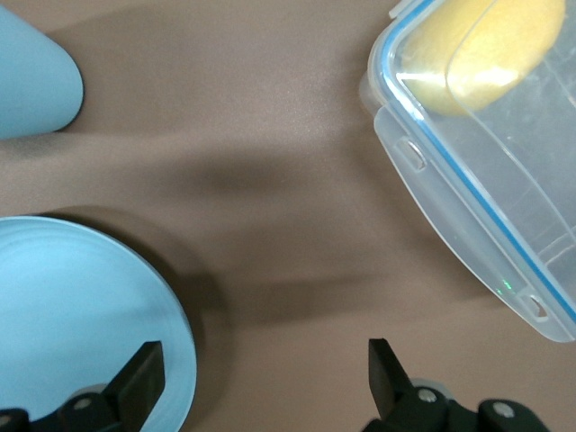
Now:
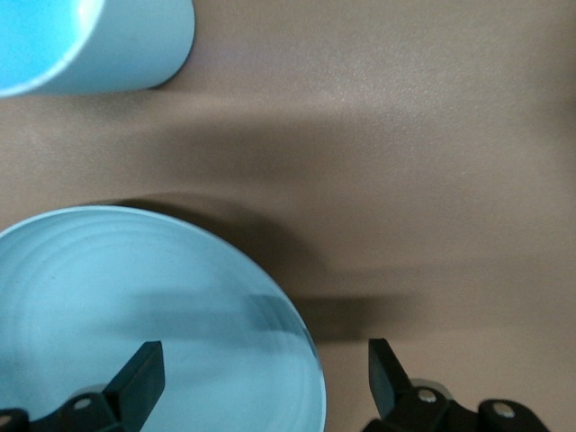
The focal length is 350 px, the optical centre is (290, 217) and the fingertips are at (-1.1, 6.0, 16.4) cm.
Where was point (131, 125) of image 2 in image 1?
[49, 159]
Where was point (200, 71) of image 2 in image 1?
[96, 115]
